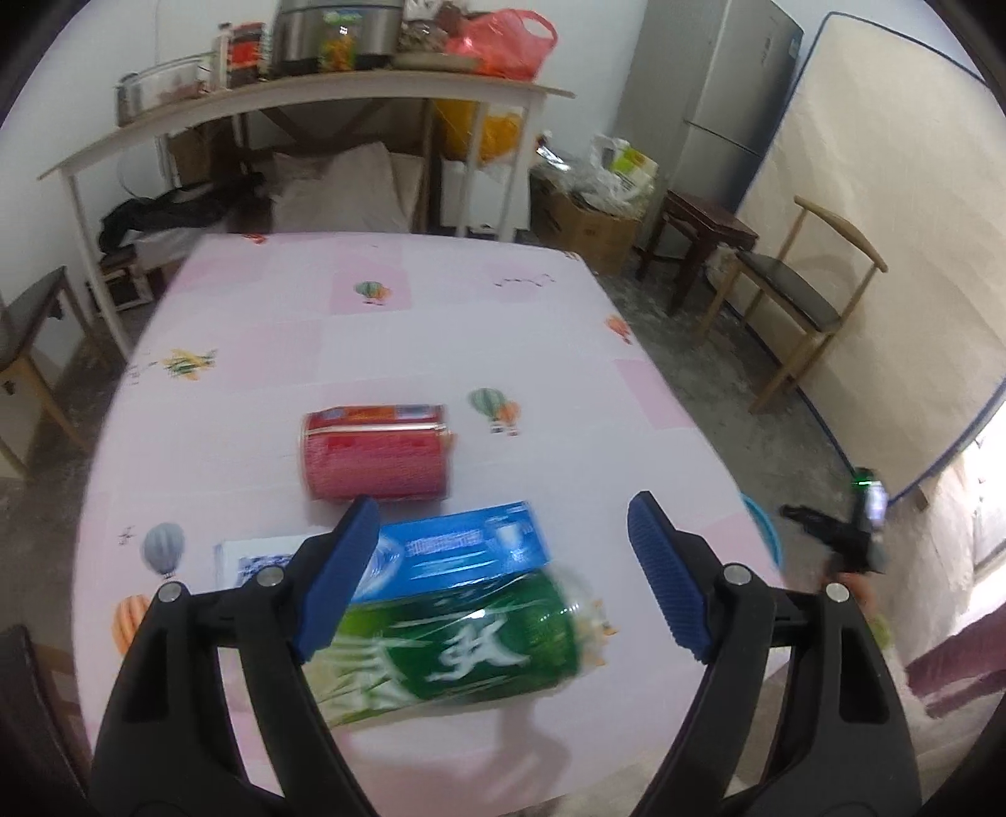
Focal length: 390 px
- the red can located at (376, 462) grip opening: 2.3 in
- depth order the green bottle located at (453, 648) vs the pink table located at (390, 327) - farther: the pink table
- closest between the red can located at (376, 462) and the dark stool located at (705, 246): the red can
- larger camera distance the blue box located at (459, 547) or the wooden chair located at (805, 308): the wooden chair
